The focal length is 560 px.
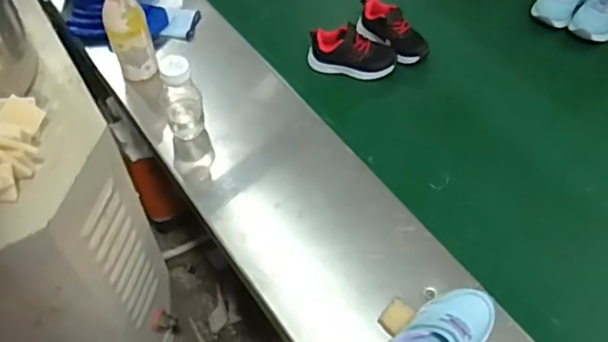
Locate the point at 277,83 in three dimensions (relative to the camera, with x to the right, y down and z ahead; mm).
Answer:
(-43, -144, 919)

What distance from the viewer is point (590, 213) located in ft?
2.718

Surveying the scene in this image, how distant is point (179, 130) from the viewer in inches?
33.07

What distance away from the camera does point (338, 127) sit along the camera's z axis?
91.9 centimetres

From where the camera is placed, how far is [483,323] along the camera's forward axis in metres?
0.650

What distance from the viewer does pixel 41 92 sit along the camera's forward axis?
2.236 feet

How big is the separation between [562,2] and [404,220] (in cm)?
59.2

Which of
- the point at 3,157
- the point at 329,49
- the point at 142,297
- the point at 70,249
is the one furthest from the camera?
the point at 329,49

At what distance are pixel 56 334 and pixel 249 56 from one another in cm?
52.5

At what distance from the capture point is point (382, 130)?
913 mm

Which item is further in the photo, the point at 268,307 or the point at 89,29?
the point at 89,29

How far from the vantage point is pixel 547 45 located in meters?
1.074

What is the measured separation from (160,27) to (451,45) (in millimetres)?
530

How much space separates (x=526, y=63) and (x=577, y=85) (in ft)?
0.340

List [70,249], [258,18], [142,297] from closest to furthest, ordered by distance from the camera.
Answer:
[70,249]
[142,297]
[258,18]

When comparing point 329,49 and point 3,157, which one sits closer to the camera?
point 3,157

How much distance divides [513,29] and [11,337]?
98.1cm

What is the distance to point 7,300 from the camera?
2.031ft

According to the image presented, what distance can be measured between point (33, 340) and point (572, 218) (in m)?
0.748

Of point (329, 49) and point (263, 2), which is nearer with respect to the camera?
point (329, 49)

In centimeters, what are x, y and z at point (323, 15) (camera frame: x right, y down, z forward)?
(3.9, -30.4, 108.5)

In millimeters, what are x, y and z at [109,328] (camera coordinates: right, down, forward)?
(-266, 215, 786)

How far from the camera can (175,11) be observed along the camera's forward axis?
1.034 metres
